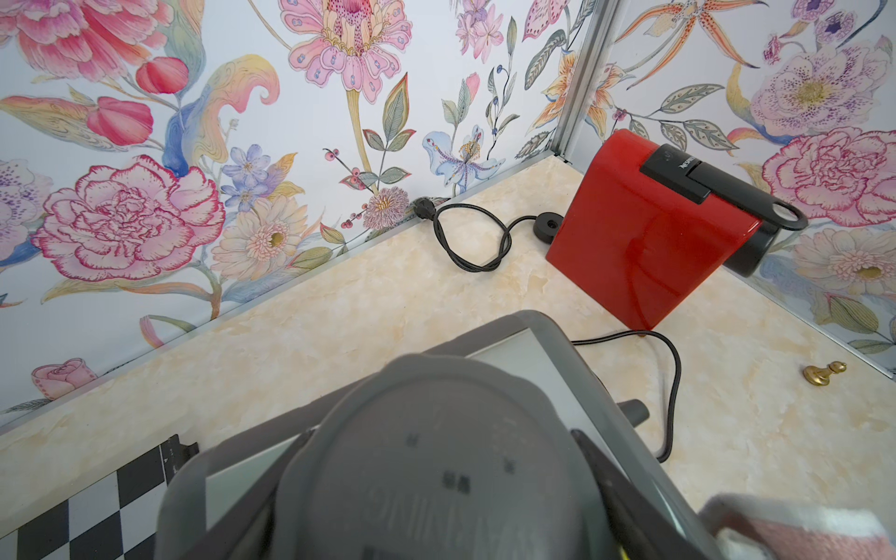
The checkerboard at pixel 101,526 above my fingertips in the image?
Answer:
No
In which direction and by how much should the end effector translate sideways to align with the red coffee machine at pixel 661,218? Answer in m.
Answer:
0.253 m right
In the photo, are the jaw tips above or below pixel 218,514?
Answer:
Above
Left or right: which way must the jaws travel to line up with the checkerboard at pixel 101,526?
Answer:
Left
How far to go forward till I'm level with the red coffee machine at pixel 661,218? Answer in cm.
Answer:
29.0 cm
